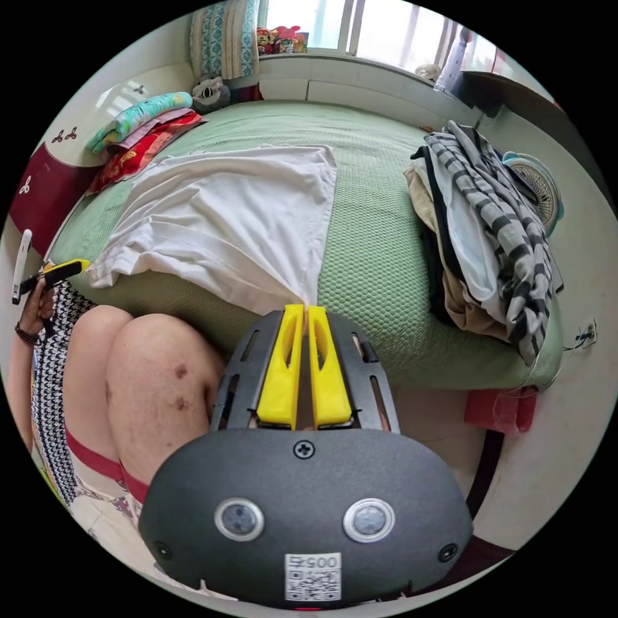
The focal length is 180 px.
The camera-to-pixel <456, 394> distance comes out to 67.0 cm.
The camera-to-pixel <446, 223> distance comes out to 17.2 cm.
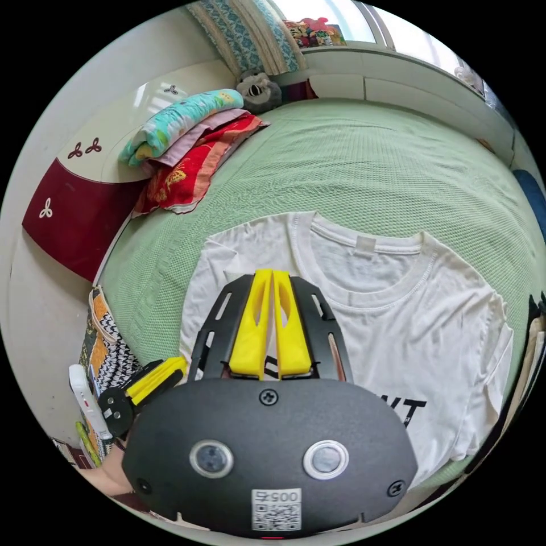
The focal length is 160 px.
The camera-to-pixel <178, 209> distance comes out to 44.0 cm.
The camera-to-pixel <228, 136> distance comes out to 45.4 cm.
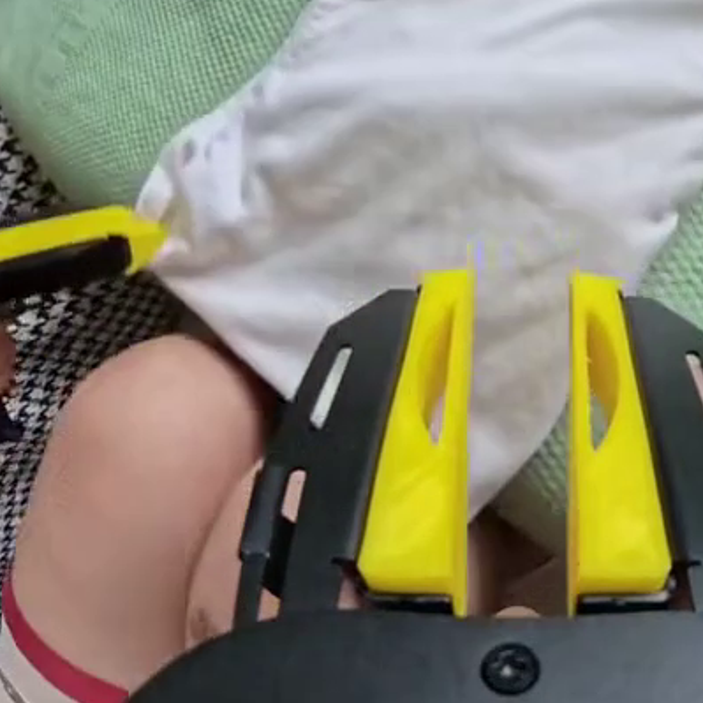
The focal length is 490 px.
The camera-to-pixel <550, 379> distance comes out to 22.1 cm.
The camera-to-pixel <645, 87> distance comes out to 19.7 cm.
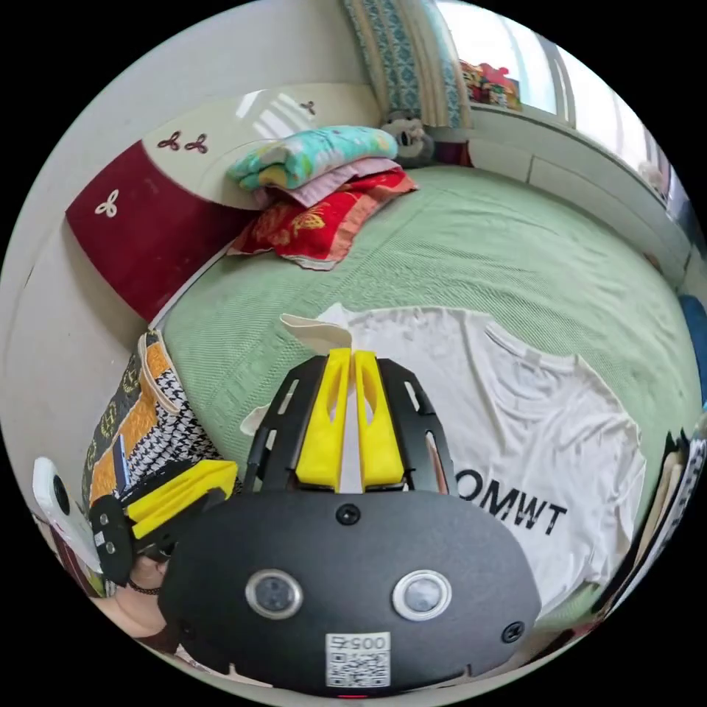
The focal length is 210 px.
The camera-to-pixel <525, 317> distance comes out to 29.3 cm.
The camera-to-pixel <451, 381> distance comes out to 27.1 cm.
